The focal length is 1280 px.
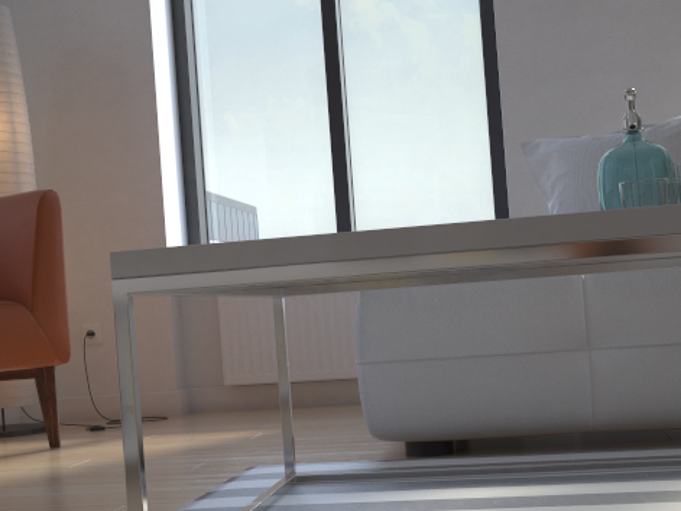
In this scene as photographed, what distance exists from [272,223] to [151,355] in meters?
0.81

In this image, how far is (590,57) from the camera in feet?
15.6

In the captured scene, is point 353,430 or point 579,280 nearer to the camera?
point 579,280

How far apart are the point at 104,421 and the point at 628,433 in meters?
2.25

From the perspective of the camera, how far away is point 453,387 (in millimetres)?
2933

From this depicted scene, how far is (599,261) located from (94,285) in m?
2.94

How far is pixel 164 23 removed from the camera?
5165mm

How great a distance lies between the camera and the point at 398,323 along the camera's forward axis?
296 cm

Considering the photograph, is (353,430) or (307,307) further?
(307,307)

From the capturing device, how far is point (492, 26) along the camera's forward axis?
5.14m

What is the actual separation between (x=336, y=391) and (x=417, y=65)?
1.38 m

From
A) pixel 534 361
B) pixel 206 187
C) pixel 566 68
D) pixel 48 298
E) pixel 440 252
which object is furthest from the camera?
pixel 206 187

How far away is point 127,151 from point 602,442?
8.18 feet

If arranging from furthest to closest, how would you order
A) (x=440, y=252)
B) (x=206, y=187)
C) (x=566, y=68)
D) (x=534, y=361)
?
(x=206, y=187)
(x=566, y=68)
(x=534, y=361)
(x=440, y=252)

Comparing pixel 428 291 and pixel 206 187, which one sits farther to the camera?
pixel 206 187

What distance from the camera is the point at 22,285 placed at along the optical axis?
3.79 metres

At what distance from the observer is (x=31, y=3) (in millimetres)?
5034

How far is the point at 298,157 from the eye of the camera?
534cm

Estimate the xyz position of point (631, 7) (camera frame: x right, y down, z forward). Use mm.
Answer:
(1032, -882, 4735)

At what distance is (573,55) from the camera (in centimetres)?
476

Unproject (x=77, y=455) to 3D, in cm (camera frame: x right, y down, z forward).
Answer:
(-75, 57, 359)

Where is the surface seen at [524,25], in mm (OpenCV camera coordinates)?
(662, -835, 4781)

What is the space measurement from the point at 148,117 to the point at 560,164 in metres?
1.87
